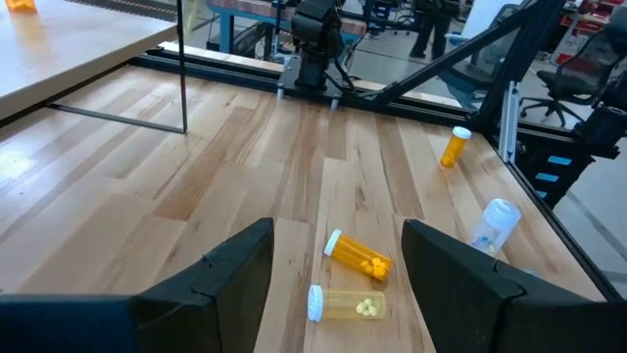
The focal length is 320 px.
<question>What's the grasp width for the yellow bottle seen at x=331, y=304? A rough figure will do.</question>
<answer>2 cm.</answer>
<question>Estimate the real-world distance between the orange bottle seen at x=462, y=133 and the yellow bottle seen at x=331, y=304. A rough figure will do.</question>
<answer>34 cm.</answer>
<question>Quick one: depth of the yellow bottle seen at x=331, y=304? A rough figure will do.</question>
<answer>26 cm.</answer>
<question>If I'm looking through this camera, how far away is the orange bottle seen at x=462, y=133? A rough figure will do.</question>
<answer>47 cm.</answer>
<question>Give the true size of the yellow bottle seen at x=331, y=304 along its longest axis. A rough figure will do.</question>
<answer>7 cm.</answer>
